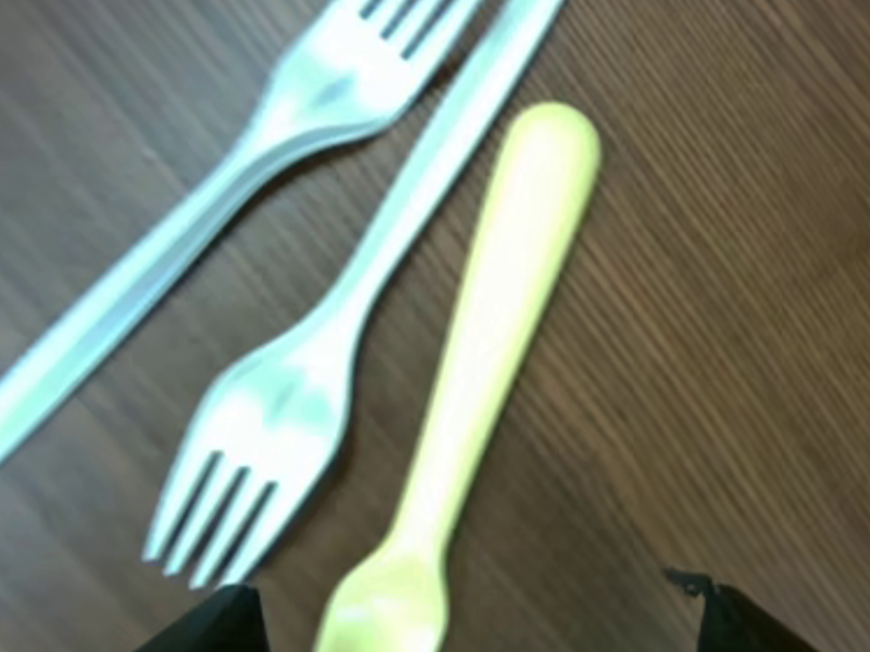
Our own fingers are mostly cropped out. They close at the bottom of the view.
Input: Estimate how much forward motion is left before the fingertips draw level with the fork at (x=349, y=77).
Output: About 0.11 m
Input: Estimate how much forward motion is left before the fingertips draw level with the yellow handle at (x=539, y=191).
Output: About 0.10 m
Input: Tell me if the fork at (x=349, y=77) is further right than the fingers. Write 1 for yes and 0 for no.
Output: 0
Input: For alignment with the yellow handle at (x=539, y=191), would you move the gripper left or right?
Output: Right
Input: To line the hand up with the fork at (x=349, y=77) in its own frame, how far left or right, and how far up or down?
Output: 0.03 m left, 0.05 m up
